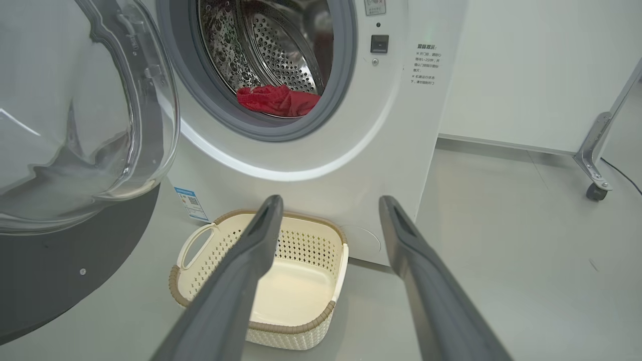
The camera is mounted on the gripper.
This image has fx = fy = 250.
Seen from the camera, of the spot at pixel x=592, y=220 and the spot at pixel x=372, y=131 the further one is the spot at pixel x=592, y=220.
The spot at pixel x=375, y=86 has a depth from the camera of 33.0 centimetres.
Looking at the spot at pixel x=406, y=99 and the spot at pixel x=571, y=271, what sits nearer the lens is the spot at pixel x=406, y=99.
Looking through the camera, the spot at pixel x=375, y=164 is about 38.2 centimetres away.
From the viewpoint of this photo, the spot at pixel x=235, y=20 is 62.4 centimetres away.
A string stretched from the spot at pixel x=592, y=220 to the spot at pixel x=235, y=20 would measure 110.3 centimetres.
